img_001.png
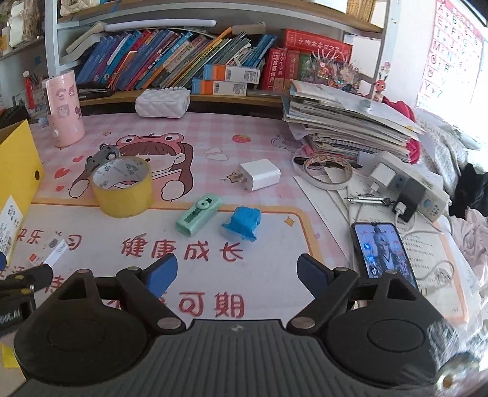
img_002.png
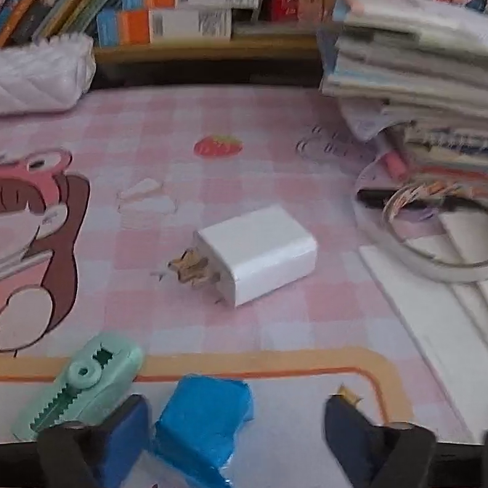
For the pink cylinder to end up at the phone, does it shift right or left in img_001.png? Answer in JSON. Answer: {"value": "right"}
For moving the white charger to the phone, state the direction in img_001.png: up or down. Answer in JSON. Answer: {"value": "down"}
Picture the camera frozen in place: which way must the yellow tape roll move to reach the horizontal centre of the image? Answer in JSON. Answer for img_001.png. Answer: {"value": "right"}
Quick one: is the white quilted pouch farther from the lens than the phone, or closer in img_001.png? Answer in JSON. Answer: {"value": "farther"}
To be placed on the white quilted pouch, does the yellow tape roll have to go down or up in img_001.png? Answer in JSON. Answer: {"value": "up"}
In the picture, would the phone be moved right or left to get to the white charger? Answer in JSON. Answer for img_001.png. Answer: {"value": "left"}
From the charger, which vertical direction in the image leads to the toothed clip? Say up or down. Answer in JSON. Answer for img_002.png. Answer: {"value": "down"}
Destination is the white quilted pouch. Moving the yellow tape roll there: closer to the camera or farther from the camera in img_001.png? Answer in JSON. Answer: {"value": "farther"}
